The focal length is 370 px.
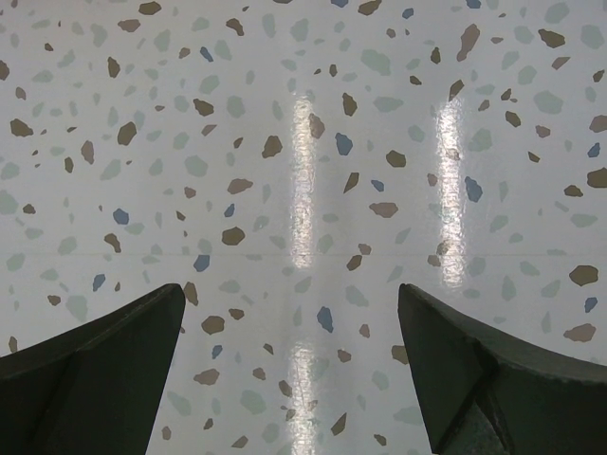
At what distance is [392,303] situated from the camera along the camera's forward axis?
0.274 metres

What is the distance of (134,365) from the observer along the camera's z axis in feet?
0.345

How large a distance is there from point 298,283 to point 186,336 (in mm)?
99

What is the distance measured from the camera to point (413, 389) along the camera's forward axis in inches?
10.53

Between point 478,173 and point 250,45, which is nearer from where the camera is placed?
point 478,173

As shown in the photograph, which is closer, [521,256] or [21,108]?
[521,256]

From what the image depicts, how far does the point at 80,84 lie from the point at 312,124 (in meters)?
0.211

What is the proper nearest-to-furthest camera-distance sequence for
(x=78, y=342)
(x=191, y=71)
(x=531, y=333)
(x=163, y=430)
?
(x=78, y=342), (x=531, y=333), (x=163, y=430), (x=191, y=71)

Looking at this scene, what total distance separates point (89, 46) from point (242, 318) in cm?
27.3

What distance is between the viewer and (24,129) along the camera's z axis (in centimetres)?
32.5

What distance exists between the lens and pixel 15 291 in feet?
1.027

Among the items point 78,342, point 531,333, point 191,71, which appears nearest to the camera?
point 78,342

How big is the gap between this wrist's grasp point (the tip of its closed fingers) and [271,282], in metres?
0.141

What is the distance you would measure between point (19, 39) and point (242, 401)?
1.228 ft

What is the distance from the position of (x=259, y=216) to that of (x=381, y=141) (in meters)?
0.111

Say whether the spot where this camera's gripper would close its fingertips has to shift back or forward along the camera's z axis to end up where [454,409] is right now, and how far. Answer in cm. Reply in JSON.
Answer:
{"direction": "back", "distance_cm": 5.5}

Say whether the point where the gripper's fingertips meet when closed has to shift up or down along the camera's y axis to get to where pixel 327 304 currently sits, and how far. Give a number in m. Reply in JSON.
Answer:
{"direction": "down", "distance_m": 0.032}

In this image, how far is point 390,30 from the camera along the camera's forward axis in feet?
0.955

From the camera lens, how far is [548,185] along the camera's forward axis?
0.267m

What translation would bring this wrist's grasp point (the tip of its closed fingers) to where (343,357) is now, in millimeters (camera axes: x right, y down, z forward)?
(34, 71, 127)

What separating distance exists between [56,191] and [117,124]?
7.9cm

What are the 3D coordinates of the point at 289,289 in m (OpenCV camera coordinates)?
(-0.015, 0.045, 0.285)

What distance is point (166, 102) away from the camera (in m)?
0.310

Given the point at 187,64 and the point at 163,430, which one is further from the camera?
the point at 187,64

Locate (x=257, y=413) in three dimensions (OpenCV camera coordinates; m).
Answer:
(-0.040, 0.140, 0.280)

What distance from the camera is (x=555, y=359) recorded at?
78 mm

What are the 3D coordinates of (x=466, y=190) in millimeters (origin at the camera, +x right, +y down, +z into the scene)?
(117, -30, 274)
